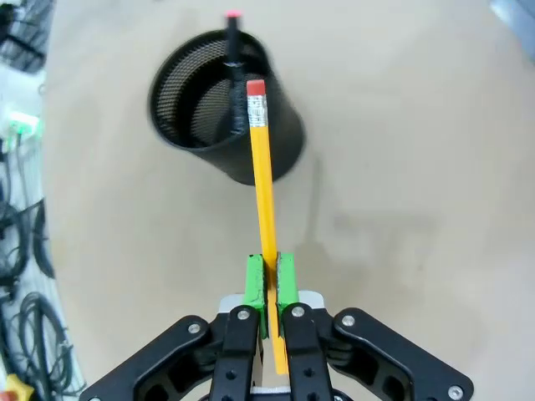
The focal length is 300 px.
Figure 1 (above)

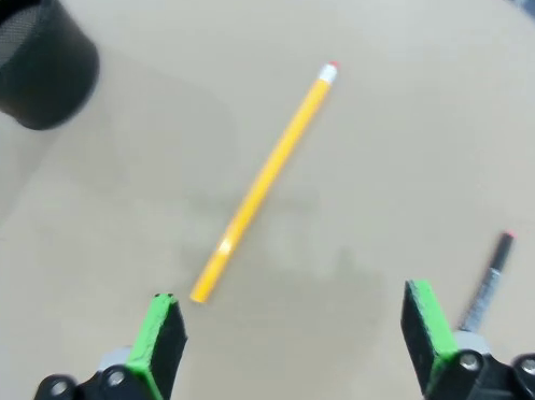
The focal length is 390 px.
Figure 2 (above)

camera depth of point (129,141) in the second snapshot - 249 mm
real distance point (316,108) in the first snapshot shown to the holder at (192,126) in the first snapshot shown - 102 mm
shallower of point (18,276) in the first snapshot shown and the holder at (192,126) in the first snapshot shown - The holder at (192,126) in the first snapshot shown
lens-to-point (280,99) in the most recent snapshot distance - 259 mm
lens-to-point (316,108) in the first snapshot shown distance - 243 mm
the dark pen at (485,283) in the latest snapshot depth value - 259 mm
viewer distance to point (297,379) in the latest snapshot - 245 mm
